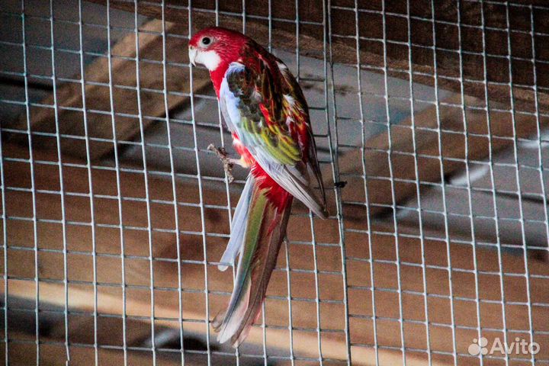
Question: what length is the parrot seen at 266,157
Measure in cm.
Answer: 27.0 cm.

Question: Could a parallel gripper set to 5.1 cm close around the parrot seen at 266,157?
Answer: No.

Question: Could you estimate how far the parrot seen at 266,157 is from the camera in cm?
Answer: 103.8 cm.

